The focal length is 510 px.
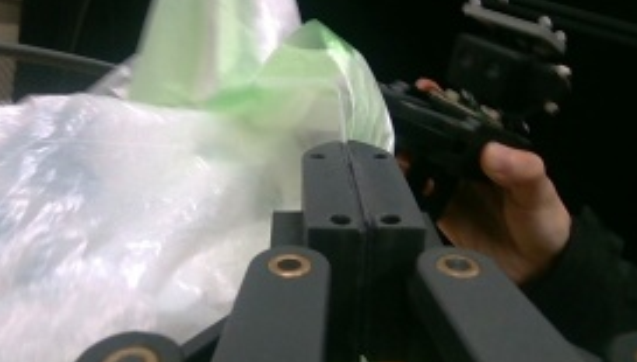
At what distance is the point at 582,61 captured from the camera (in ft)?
3.407

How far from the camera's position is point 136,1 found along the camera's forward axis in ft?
4.724

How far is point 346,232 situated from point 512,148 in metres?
0.197

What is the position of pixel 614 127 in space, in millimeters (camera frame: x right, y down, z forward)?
(595, -109, 1042)

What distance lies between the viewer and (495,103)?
265 millimetres

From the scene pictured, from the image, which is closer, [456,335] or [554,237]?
[456,335]

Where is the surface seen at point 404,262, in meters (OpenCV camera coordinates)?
(0.014, 0.013, 0.084)

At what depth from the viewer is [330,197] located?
0.301ft

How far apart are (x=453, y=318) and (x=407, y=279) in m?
0.020

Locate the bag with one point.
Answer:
(33, 227)

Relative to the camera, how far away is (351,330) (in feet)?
0.283

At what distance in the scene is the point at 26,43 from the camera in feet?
4.525

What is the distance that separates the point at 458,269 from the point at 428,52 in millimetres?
1159

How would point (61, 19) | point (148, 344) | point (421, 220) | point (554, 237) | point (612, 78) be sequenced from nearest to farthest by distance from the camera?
1. point (148, 344)
2. point (421, 220)
3. point (554, 237)
4. point (612, 78)
5. point (61, 19)

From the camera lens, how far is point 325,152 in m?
0.123

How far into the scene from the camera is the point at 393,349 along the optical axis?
0.088 metres

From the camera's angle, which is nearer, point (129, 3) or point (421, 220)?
point (421, 220)

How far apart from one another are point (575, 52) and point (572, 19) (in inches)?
2.69
